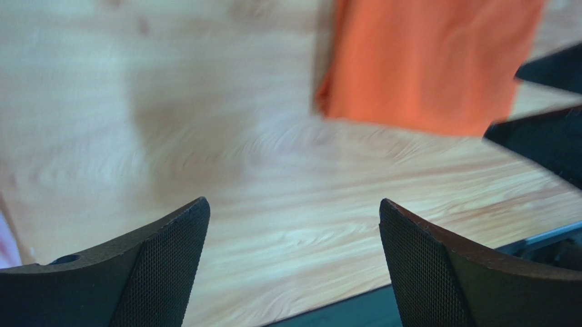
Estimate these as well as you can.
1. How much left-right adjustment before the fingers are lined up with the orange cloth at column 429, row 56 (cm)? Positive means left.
-11.6
